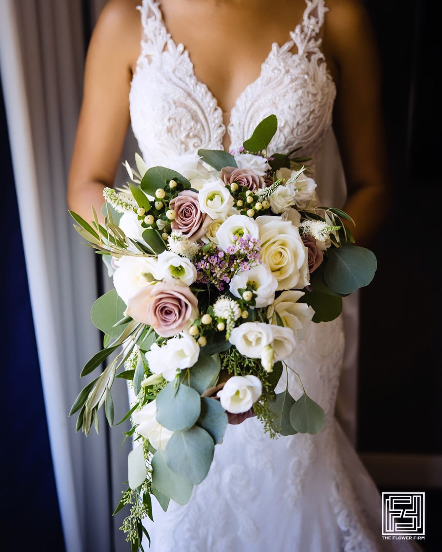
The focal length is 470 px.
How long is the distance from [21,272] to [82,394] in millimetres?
513

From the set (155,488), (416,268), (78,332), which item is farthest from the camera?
(416,268)

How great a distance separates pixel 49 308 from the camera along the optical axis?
1236 millimetres

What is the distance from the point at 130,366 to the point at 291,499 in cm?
63

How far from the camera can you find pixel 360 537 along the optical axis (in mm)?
1227

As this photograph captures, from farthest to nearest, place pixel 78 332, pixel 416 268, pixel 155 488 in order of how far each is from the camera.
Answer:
pixel 416 268, pixel 78 332, pixel 155 488

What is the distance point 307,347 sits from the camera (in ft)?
4.13

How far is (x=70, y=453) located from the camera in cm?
137

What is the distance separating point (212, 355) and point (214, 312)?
3.1 inches

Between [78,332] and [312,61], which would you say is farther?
[78,332]

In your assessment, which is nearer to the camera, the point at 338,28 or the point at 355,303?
the point at 338,28

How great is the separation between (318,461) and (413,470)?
140 centimetres

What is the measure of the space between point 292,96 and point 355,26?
0.32 metres

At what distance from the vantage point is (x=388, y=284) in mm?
2262

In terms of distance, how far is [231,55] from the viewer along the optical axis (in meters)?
1.28

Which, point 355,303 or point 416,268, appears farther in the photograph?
point 416,268

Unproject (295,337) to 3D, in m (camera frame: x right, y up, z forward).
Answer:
(0.12, -0.10, 0.76)

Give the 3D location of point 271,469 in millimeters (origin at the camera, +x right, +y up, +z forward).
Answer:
(127, -491, 1187)

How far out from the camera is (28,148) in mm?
1143

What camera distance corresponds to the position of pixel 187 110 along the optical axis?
1231 mm

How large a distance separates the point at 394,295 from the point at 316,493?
1281 millimetres

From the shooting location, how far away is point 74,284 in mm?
1485

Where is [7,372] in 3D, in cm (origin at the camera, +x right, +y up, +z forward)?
(-55, -25, 120)
